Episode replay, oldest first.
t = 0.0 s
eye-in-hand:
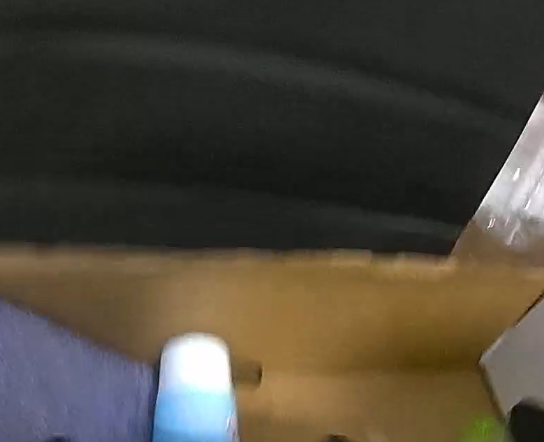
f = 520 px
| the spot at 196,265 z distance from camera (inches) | 6.7 |
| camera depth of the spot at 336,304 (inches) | 7.7 |
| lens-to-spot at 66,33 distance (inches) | 6.0 |
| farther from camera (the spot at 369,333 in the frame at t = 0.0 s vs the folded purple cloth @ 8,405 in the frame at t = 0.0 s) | spot at 369,333 in the frame at t = 0.0 s |
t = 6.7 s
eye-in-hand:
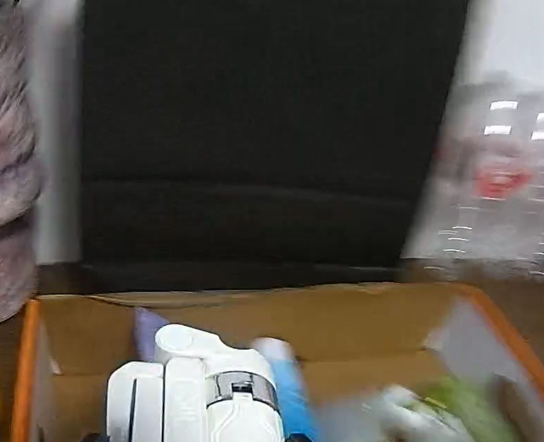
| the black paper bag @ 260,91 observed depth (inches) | 12.4 |
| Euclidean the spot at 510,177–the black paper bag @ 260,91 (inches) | 11.3 |
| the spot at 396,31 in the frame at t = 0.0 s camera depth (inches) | 6.5 |
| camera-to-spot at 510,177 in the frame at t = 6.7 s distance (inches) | 18.7 |
